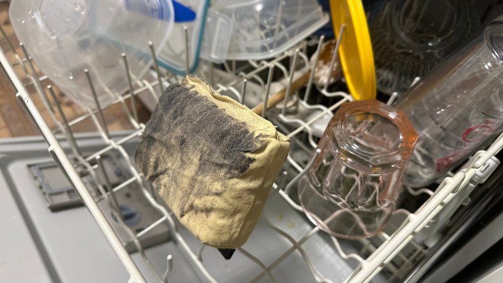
the wire rack tine at (65,122) camera distance = 31.0 cm
the soot-stained cloth pad camera distance = 24.6 cm
the clear drinking glass at (358,170) camera distance = 29.1 cm
